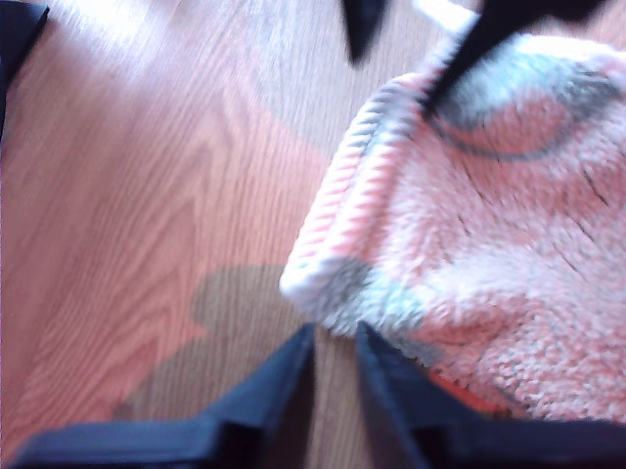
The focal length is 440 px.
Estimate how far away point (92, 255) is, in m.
0.23
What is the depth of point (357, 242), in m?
0.17
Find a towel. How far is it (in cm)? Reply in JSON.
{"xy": [489, 294], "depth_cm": 16.5}
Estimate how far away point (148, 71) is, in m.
0.27
